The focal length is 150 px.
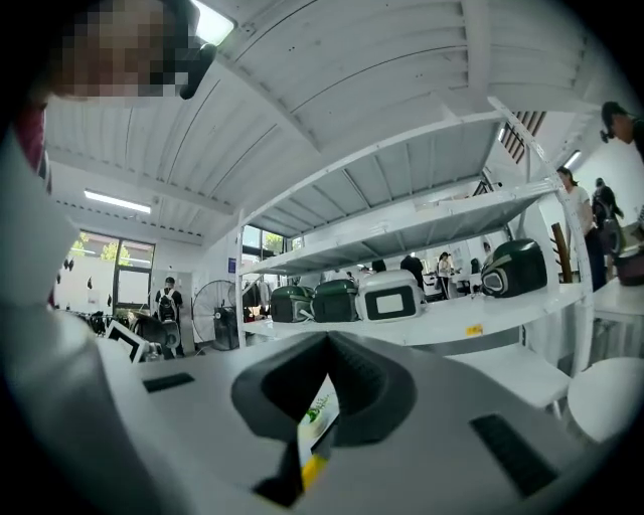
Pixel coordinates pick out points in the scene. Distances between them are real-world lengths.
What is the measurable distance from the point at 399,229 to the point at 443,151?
62.9cm

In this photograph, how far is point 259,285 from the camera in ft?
15.186

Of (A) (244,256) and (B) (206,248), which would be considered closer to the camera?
(B) (206,248)

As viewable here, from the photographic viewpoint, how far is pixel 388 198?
1131 millimetres

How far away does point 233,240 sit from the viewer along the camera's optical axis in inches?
168.93

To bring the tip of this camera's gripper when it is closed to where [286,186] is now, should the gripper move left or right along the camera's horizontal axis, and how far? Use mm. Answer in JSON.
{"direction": "left", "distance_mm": 539}

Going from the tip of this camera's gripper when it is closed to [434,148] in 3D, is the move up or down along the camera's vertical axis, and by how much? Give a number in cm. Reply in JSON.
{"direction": "up", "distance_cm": 63.5}

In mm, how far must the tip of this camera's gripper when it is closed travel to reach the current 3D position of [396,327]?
589

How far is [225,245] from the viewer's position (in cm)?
404.5

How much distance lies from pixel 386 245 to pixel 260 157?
6.192ft

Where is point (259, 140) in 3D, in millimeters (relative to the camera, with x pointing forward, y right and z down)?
(1420, -781, -1334)

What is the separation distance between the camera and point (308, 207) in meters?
1.158

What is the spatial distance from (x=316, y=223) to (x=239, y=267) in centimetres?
79.3

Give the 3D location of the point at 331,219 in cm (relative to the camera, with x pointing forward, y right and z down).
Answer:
(141.5, 4.6, -34.0)

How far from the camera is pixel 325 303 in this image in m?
0.892

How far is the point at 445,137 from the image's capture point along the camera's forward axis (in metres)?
0.531

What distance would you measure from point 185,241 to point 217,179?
246.6cm

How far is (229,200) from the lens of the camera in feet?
7.800

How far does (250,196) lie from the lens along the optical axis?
2281 millimetres

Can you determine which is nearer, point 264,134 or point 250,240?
point 264,134

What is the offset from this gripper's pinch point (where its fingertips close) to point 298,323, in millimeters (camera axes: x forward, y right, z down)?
(824, -177, 389)

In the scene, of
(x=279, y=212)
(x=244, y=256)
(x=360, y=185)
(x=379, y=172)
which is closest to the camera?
(x=379, y=172)

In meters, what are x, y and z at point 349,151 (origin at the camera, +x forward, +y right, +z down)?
(1.455, 0.250, -1.136)

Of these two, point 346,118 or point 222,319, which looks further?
point 222,319

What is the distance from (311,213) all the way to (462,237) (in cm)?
116.2

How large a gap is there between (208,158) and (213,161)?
7.8cm

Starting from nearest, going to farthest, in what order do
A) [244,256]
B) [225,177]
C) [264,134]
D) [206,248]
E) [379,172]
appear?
[379,172] → [264,134] → [225,177] → [206,248] → [244,256]
